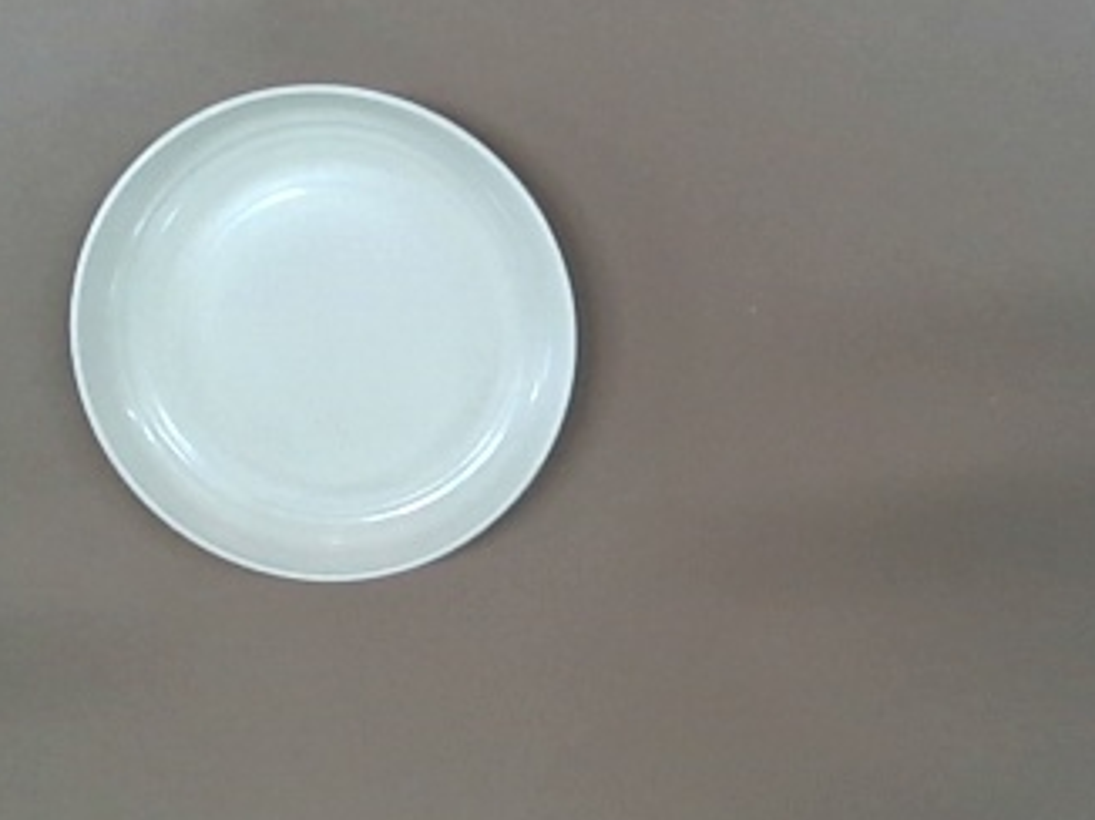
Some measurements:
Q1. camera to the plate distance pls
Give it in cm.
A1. around 52.9 cm

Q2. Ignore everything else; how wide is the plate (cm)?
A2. around 20.0 cm

